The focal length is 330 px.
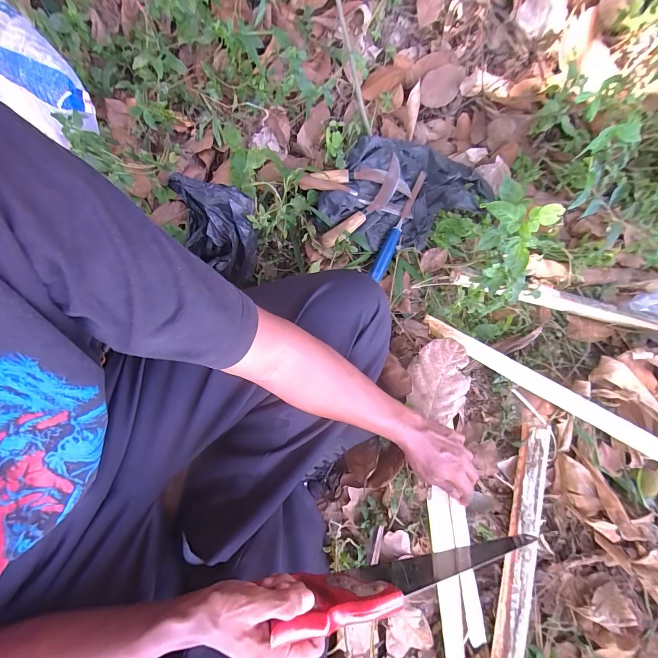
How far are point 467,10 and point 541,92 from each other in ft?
0.713

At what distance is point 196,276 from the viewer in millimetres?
252

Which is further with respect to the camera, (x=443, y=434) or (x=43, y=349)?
(x=443, y=434)

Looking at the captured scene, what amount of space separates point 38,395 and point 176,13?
64.0 cm

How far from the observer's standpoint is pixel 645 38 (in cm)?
62.3

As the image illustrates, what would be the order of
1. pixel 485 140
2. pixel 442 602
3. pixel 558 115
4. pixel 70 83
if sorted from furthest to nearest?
1. pixel 485 140
2. pixel 558 115
3. pixel 442 602
4. pixel 70 83

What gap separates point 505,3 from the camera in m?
0.638

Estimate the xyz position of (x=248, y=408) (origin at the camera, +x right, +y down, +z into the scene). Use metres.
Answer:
(-0.102, 0.101, 0.426)

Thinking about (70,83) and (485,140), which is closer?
(70,83)

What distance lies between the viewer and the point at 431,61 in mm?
666

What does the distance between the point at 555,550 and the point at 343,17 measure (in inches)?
38.54

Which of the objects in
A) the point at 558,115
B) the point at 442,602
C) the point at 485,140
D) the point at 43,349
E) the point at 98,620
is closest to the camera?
the point at 43,349

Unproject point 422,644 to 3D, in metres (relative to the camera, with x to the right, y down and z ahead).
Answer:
(0.135, 0.457, 0.485)

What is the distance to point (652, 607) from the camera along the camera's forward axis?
50.7 cm

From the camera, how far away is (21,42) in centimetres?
45.7

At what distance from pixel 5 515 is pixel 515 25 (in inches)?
41.33

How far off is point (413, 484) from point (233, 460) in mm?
284

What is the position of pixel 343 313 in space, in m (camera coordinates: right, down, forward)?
(0.018, -0.019, 0.403)

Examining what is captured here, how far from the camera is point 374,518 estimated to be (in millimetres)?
527

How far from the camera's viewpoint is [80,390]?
261mm

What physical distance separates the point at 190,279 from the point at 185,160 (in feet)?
1.475

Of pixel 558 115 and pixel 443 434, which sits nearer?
pixel 443 434

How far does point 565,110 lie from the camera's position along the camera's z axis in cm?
56.0
